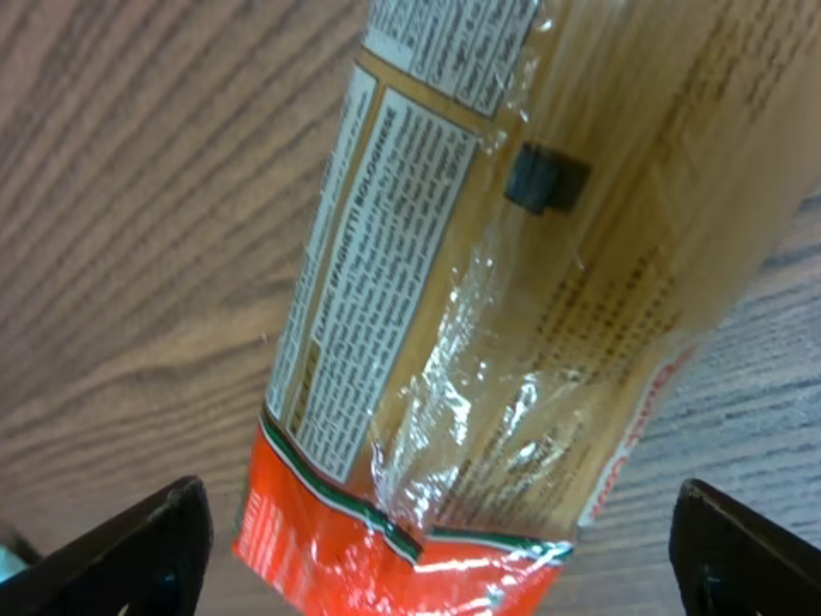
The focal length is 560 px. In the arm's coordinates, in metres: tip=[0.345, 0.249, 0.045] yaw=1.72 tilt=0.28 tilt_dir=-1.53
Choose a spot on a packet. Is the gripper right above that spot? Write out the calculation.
Packet: pixel (585, 148)
Spot straight below the gripper: (450, 475)
Error right in the picture ≈ 0.018 m
Error up in the picture ≈ 0.059 m
Picture right, in the arm's axes = (cos(yaw), sin(yaw)) = (cos(1.72), sin(1.72)) = (-0.149, 0.989)
Picture up, in the arm's axes = (-sin(yaw), cos(yaw)) = (-0.989, -0.149)
Move = error right × picture right + error up × picture up = 0.018 × (-0.149, 0.989) + 0.059 × (-0.989, -0.149) = (-0.061, 0.009) m
Goal = tip + move = (0.345, 0.249) + (-0.061, 0.009) = (0.284, 0.258) m
Length of the move = √((-0.061)² + 0.009²) = 0.062 m
Lined up (within 0.02 m)? 0.062 ≥ 0.02, so no
